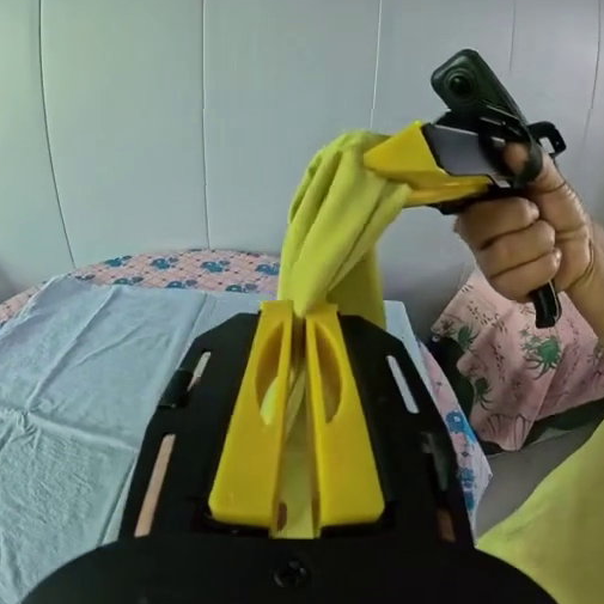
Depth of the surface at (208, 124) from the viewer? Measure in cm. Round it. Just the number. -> 114
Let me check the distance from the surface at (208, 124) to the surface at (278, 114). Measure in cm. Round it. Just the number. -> 26
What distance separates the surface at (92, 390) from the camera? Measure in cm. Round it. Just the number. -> 71
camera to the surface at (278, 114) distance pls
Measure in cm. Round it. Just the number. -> 116
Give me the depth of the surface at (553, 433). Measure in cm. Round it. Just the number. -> 172
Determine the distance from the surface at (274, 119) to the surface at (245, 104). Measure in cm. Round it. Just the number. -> 12
